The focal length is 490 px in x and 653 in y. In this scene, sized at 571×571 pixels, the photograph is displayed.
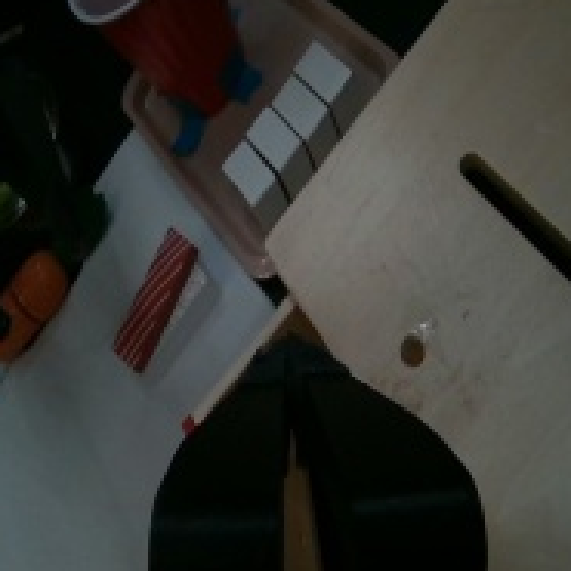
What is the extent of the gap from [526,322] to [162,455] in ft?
0.78

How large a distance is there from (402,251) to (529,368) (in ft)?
0.17

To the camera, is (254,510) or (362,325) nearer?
(254,510)

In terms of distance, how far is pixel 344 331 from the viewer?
182mm

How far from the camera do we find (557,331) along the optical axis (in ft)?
0.51

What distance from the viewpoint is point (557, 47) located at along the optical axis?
175 mm

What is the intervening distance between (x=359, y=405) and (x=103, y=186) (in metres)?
0.36

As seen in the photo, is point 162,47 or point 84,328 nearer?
point 162,47

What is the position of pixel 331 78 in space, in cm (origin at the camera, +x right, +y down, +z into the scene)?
(2.7, -9.3, 29.3)

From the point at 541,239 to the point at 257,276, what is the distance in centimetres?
17.9

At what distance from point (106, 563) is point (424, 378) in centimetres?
24.9

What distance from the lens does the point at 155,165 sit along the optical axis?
388 mm

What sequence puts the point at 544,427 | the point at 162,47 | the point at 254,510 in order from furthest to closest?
the point at 162,47 > the point at 544,427 > the point at 254,510

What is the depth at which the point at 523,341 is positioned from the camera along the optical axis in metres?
0.16

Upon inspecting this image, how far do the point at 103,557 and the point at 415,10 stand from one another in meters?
0.34

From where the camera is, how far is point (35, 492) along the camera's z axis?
13.93 inches

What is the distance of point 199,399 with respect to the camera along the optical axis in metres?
0.32

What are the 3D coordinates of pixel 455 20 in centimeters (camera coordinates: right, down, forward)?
(6.6, -7.8, 19.3)

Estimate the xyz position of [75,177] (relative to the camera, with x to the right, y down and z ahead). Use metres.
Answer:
(-0.181, -0.070, 0.411)

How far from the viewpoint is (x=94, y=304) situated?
0.38 m

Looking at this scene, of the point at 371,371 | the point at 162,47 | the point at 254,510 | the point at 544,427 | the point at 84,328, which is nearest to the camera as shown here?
the point at 254,510

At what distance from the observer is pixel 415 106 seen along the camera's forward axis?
0.627 ft

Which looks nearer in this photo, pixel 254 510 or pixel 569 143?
pixel 254 510
